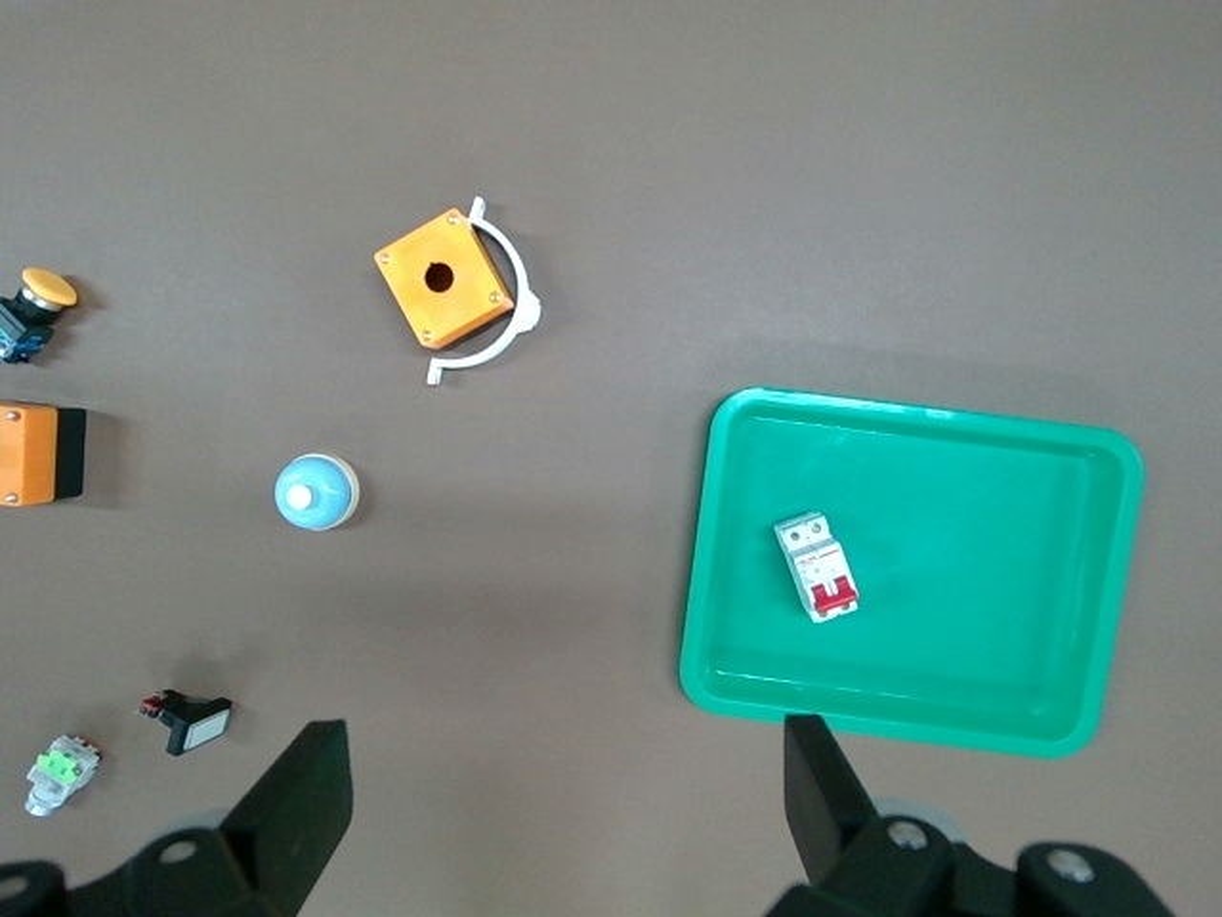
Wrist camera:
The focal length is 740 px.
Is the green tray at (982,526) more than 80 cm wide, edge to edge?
No
